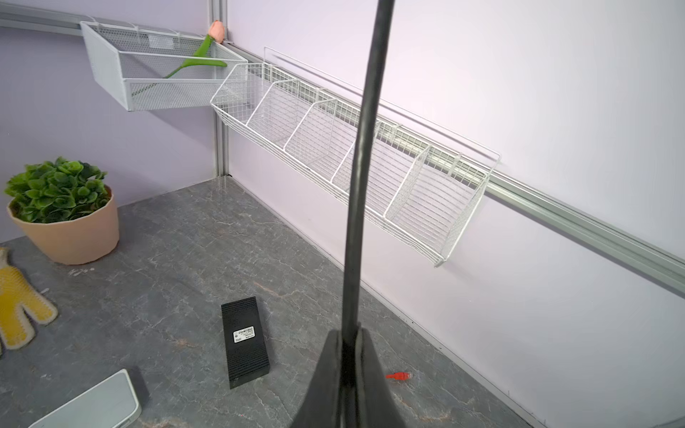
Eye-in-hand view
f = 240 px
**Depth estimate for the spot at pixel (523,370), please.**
Close to 51.0 centimetres.

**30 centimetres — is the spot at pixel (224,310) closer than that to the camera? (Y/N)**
N

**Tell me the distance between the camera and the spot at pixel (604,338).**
About 41.4 centimetres.

